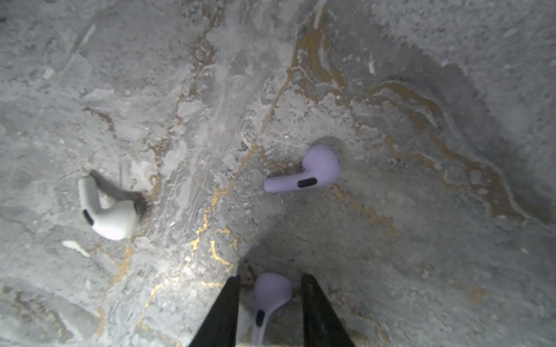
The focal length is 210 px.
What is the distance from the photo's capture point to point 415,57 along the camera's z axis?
0.093 m

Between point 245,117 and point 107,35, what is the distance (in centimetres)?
7.3

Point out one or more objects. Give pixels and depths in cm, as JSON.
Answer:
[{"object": "purple earbud", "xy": [272, 293], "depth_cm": 8.8}]

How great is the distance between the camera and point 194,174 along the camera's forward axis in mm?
96

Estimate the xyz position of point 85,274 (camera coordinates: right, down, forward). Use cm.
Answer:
(-9.4, 4.6, 9.9)

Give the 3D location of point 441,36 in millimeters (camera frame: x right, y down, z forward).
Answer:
(71, -56, 93)

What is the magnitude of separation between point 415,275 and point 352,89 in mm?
84

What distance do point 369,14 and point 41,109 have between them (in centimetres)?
15.7

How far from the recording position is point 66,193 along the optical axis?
0.097 m

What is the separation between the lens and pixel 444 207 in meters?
0.097

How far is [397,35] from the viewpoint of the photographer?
0.093 metres

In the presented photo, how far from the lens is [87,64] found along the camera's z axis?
0.306 feet

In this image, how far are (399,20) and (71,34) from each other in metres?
0.149

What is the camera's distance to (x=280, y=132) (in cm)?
9.5

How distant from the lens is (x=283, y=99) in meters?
0.094
